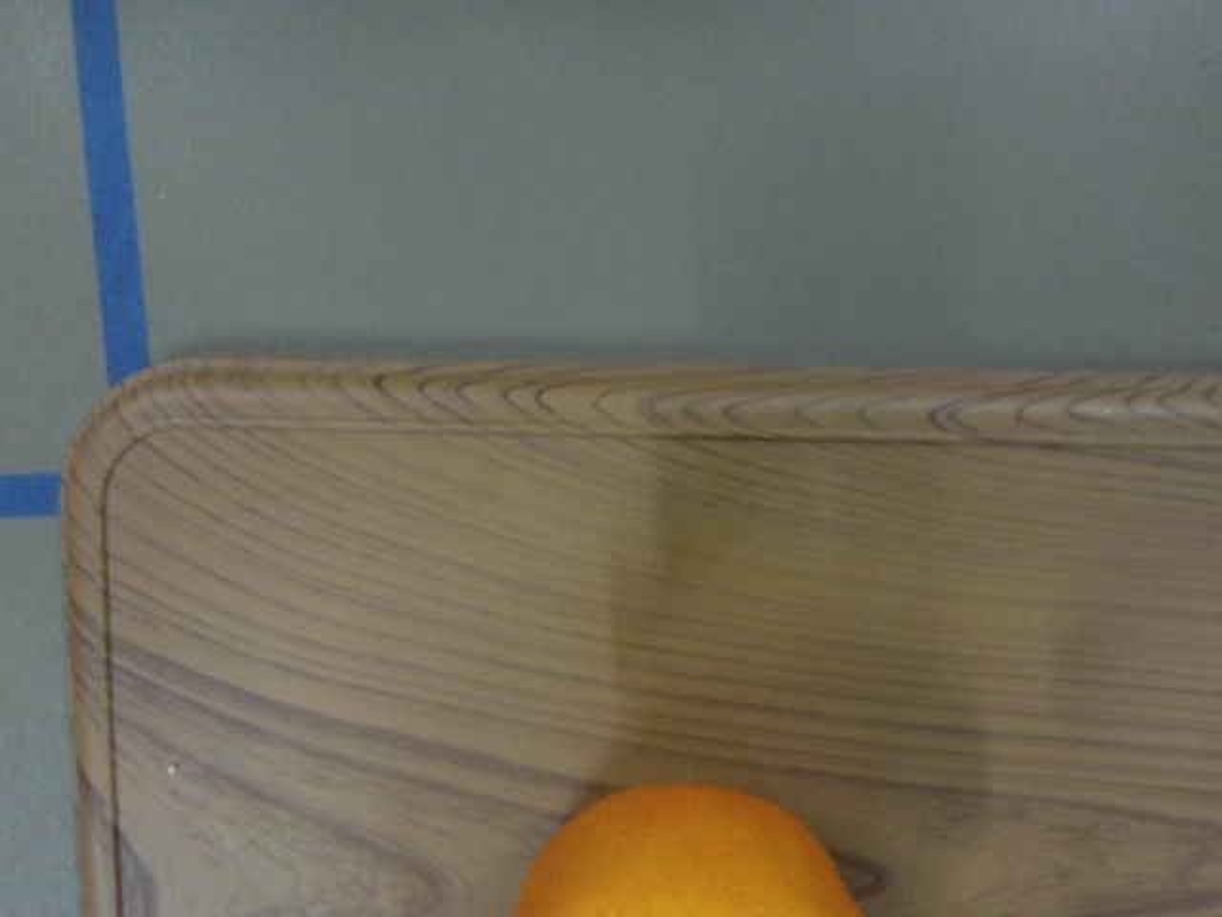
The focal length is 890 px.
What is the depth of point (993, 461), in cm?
18.3
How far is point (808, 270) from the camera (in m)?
0.191
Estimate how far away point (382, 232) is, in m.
0.194
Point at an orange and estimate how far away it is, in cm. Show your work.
Position in the image: (673, 849)
Edge pixels: (543, 851), (825, 851)
Apparent size = 825 − 543 = 282 px
Actual size ≈ 5.4 cm
Distance from the camera = focal length × actual size ÷ apparent size = 890 × 5.4 ÷ 282 = 17.0 cm
